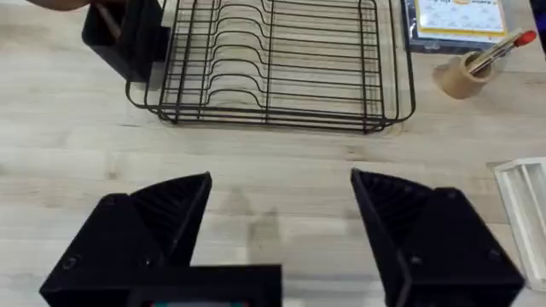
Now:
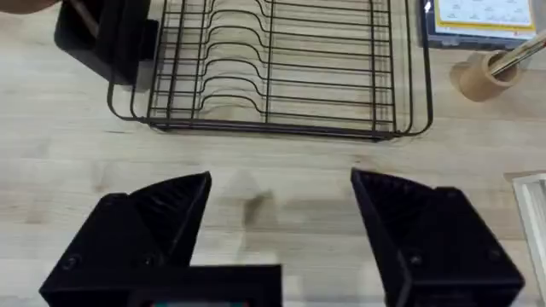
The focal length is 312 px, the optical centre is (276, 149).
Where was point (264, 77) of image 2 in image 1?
[265, 76]
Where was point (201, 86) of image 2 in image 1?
[208, 84]
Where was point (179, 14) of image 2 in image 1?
[189, 22]
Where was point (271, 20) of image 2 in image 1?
[271, 27]
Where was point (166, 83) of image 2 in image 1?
[176, 82]
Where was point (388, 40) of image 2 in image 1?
[376, 45]
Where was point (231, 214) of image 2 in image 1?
[234, 199]
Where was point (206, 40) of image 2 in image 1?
[213, 44]
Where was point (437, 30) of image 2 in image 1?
[419, 35]
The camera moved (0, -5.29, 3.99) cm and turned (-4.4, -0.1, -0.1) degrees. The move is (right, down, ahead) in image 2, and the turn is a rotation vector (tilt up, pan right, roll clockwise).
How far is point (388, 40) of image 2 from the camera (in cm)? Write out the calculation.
Same point in image 1: (376, 45)
Lens distortion: small
With the camera's turn undone = (376, 45) rotated by (4.4, 0.1, 0.1) degrees = (380, 18)
Parallax in y = 18 - 40 = -22 px
Pixels from centre = 18 - 149 = -131 px
Depth = (focal length * move down - pixels from centre * move ahead) / parallax = (312 * (-5.29) - (-131) * 3.99) / (-22) = (-1650.48 - (-522.69)) / (-22) = -1127.79 / (-22) = 51.3 cm
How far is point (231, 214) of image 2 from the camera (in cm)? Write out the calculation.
Same point in image 1: (234, 199)
Lens distortion: small
With the camera's turn undone = (234, 199) rotated by (4.4, 0.1, 0.1) degrees = (235, 175)
Parallax in y = 175 - 214 = -39 px
Pixels from centre = 175 - 149 = 26 px
Depth = (focal length * move down - pixels from centre * move ahead) / parallax = (312 * (-5.29) - 26 * 3.99) / (-39) = (-1650.48 - 103.74) / (-39) = -1754.22 / (-39) = 45.0 cm
